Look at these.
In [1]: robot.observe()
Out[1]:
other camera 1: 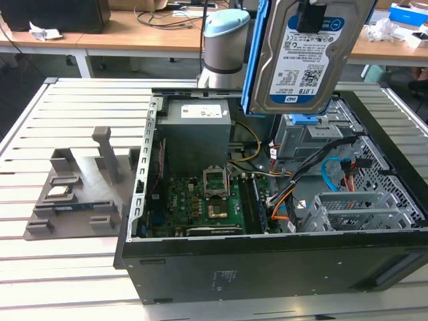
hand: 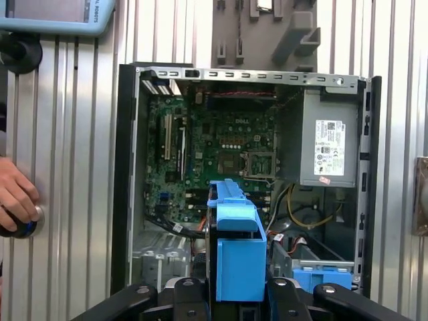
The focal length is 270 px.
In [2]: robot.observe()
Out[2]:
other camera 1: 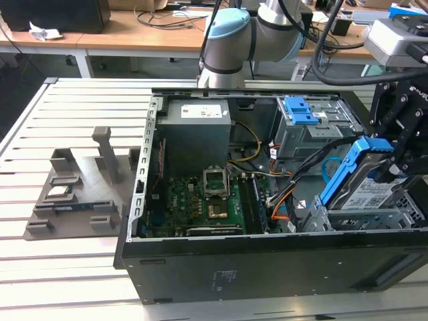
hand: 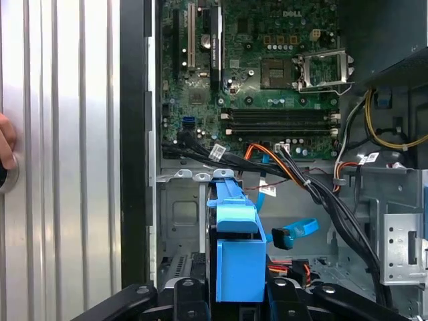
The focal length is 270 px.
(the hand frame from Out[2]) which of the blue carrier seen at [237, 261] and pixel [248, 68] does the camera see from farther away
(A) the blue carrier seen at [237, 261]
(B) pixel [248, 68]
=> B
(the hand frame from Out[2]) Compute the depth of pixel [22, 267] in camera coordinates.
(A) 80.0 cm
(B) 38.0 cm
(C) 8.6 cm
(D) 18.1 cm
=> B
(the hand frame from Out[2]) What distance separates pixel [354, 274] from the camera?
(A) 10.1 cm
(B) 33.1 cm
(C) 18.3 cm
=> B
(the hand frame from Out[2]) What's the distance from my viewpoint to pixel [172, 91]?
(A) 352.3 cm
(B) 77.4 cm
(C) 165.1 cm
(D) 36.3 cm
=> D
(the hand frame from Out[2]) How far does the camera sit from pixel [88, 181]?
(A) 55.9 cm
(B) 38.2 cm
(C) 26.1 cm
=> B
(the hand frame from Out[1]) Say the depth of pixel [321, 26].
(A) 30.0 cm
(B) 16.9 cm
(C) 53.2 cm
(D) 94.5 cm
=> C
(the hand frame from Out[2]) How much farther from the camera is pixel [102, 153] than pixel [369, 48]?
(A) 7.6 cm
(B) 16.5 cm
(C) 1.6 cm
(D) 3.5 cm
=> A
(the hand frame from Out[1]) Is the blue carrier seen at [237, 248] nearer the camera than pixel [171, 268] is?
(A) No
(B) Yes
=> B
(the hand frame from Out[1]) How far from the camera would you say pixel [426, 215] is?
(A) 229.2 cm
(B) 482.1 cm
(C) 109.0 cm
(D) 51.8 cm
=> D
